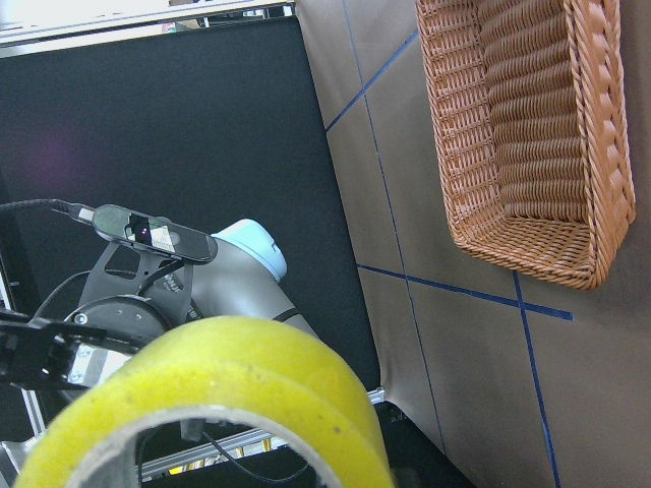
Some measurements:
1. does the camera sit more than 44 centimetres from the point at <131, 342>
no
